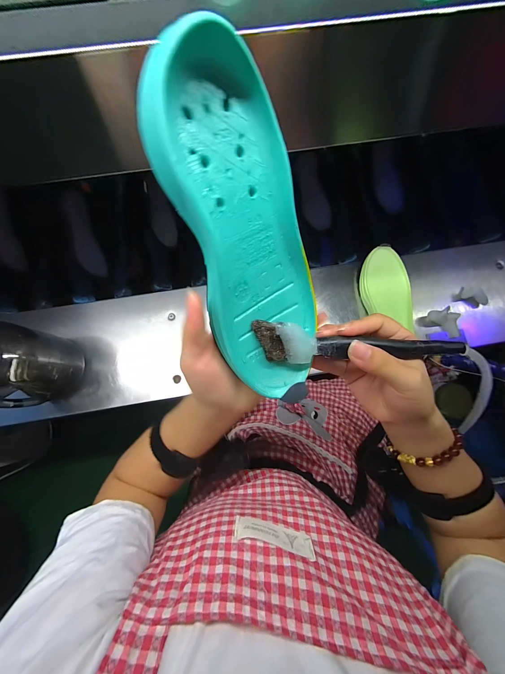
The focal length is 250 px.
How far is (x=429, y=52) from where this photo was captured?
541mm

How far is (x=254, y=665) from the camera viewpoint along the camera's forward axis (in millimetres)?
146

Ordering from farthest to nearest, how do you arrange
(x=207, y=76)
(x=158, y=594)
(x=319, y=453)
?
1. (x=319, y=453)
2. (x=158, y=594)
3. (x=207, y=76)

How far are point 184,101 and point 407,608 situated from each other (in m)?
0.359

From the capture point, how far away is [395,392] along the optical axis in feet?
0.657

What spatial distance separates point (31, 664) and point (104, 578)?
0.166 feet

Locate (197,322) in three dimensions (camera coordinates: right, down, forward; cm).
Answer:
(-3.7, -1.0, 16.9)

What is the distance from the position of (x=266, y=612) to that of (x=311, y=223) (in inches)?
27.91

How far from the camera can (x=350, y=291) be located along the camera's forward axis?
1.925ft

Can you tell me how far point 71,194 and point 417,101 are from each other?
84.2 centimetres

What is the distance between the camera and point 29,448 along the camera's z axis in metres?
0.986

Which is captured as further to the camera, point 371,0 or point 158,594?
point 371,0

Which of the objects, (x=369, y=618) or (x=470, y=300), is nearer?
(x=369, y=618)

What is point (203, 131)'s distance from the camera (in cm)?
14.4

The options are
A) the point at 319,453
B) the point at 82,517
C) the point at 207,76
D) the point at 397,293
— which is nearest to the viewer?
the point at 207,76

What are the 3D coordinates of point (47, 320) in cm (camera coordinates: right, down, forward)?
(-44.6, -3.6, 55.2)

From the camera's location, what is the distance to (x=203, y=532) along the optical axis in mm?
216

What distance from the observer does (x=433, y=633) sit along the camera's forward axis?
0.565ft

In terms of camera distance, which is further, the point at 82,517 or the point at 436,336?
the point at 436,336

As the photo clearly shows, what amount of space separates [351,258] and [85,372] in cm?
66.6

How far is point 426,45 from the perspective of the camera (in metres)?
0.525

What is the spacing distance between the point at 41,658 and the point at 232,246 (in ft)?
0.798

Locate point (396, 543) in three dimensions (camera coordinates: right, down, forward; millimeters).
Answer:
(291, 416, 511)
